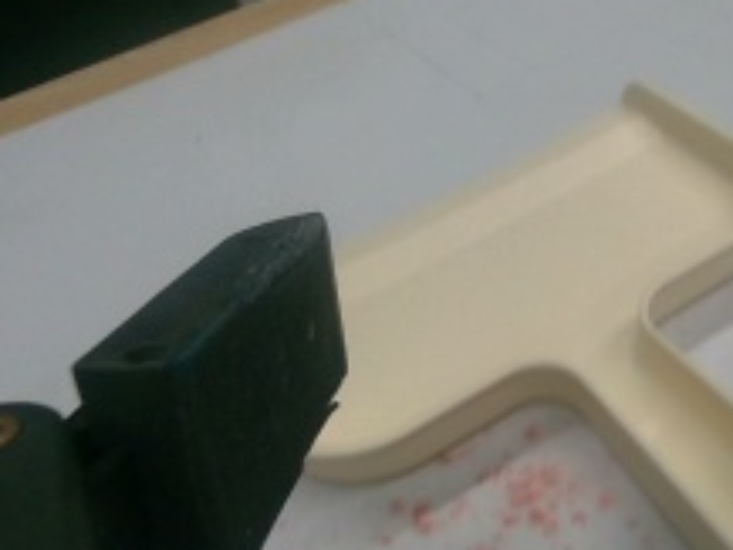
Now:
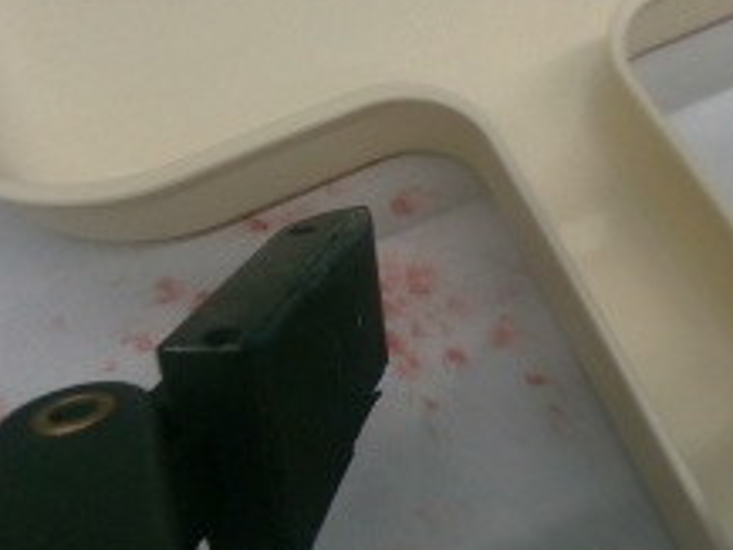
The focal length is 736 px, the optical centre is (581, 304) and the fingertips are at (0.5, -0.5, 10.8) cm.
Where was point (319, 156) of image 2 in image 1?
[478, 412]
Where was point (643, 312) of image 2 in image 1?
[692, 470]
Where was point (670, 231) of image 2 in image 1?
[700, 419]
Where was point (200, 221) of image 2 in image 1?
[413, 460]
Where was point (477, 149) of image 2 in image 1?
[573, 390]
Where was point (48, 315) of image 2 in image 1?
[328, 532]
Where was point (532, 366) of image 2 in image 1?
[627, 515]
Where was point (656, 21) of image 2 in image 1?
[667, 299]
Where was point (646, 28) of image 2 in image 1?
[661, 304]
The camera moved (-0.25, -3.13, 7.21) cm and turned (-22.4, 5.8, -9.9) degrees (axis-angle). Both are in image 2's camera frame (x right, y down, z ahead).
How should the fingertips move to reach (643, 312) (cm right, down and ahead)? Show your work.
Match in image 1: (692, 470)
Lens distortion: small
Without the rotation = (692, 470) rotated by (22.4, -5.8, 9.9) degrees = (610, 189)
Shift in y = 189 - 312 = -123 px
Pixels from centre = 189 - 304 = -115 px
Depth = (focal length * move down - pixels from centre * move ahead) / shift = (736 * (-3.13) - (-115) * 7.21) / (-123) = (-2303.68 - (-829.15)) / (-123) = -1474.53 / (-123) = 12.0 cm
Right of the camera = (x - centre x) * depth / focal length = (643 - 581) * 12.0 / 736 = 1.0 cm
Down from the camera = (y - centre y) * depth / focal length = (312 - 304) * 12.0 / 736 = 0.1 cm
Offset = (right, down, depth) - fingertips = (1.0, 0.1, 12.0) - (0.5, -0.5, 10.8) = (0.5, 0.6, 1.2) cm
Between the fingers? maybe
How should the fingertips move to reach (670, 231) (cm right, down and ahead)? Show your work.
Match in image 1: (700, 419)
Lens distortion: small
Without the rotation = (700, 419) rotated by (22.4, -5.8, 9.9) degrees = (629, 141)
Shift in y = 141 - 231 = -90 px
Pixels from centre = 141 - 304 = -163 px
Depth = (focal length * move down - pixels from centre * move ahead) / shift = (736 * (-3.13) - (-163) * 7.21) / (-90) = (-2303.68 - (-1175.23)) / (-90) = -1128.45 / (-90) = 12.5 cm
Right of the camera = (x - centre x) * depth / focal length = (670 - 581) * 12.5 / 736 = 1.5 cm
Down from the camera = (y - centre y) * depth / focal length = (231 - 304) * 12.5 / 736 = -1.2 cm
Offset = (right, down, depth) - fingertips = (1.5, -1.2, 12.5) - (0.5, -0.5, 10.8) = (1.0, -0.7, 1.7) cm
Between the fingers? no
